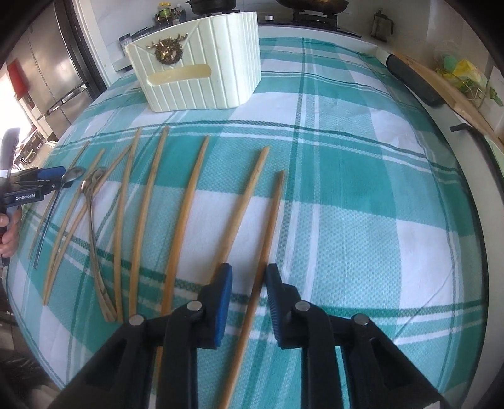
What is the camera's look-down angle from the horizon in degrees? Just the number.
59
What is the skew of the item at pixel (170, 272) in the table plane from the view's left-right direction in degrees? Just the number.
82
